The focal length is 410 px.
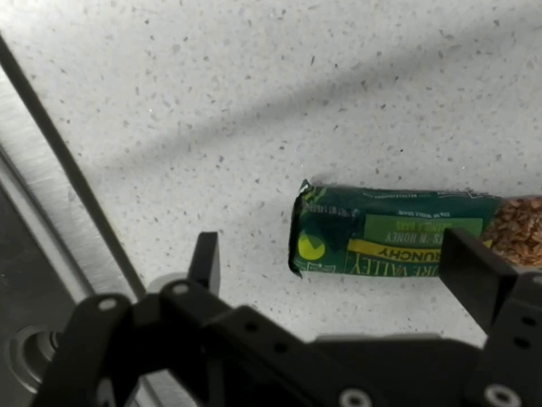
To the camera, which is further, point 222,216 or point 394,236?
point 222,216

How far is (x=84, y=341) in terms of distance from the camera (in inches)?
3.59

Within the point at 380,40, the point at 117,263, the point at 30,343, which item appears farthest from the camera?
the point at 30,343

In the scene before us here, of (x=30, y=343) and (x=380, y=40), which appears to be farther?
(x=30, y=343)

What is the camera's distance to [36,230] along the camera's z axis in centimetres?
23.2

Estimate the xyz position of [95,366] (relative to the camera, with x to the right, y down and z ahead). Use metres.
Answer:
(-0.036, 0.034, 0.084)

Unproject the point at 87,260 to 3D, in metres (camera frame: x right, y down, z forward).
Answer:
(-0.106, 0.033, 0.233)

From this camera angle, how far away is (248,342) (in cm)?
8.5

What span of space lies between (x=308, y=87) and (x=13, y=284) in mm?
379

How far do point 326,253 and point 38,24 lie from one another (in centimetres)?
17.1

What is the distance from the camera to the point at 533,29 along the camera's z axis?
0.587ft

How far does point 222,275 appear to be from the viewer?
23.7 centimetres

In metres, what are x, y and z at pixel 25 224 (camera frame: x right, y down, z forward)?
(-0.142, 0.012, 0.233)

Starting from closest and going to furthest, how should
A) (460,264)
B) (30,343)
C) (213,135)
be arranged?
(460,264), (213,135), (30,343)

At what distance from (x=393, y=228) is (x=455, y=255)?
4.3 centimetres

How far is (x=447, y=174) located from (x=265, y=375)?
0.16 meters

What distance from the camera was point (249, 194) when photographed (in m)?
0.21

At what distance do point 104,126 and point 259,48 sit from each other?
86mm

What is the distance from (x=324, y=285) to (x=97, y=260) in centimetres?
13.1

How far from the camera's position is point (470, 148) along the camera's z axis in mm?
201

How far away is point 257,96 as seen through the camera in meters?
0.19

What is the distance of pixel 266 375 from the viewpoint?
0.08m

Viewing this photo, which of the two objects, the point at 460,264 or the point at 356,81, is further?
the point at 356,81
